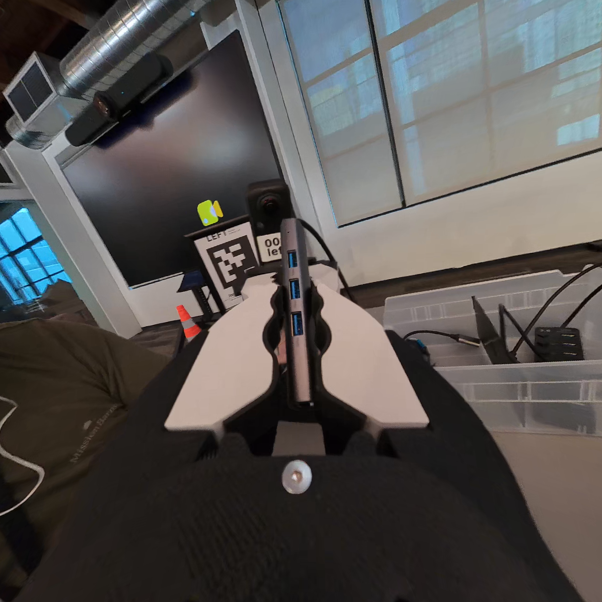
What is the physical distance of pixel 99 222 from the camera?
1.934 metres

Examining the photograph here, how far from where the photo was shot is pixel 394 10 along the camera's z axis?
2052 mm

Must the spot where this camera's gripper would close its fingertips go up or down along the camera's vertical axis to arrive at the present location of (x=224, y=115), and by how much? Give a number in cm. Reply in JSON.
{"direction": "up", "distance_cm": 95.1}

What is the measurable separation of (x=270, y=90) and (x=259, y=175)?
1.525m

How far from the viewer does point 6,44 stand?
246.4cm

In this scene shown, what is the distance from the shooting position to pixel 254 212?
25.0cm

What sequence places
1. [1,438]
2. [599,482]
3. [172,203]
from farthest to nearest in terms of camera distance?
1. [172,203]
2. [1,438]
3. [599,482]

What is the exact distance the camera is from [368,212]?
2691mm

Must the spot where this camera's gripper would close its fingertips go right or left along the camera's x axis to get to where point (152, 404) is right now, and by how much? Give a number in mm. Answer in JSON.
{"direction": "left", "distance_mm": 39}

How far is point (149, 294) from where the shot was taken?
407.0 cm

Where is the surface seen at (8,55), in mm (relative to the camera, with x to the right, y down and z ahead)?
(-2979, -2509, 2576)

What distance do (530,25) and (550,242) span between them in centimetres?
163.8

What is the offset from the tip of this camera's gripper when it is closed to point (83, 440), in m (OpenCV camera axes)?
(-0.264, 0.177, 0.162)

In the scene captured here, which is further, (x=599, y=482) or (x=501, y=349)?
(x=501, y=349)

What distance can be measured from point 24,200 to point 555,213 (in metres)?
6.316

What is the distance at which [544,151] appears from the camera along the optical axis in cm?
208.4

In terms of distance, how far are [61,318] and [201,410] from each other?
15.784 ft

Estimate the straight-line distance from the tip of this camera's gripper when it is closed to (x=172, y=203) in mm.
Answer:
1822

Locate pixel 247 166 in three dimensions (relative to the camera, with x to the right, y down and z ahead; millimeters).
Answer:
(-291, -731, 1374)

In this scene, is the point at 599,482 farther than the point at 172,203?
No

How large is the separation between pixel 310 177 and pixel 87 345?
2.737 metres

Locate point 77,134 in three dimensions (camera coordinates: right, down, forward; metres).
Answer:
(-1.383, -1.028, 1.561)

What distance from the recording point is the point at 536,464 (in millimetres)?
248

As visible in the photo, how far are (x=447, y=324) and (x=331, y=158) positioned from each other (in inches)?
104.49

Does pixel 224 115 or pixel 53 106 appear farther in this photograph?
pixel 53 106

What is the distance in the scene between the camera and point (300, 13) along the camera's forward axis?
2.245m

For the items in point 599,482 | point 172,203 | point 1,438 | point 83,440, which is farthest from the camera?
point 172,203
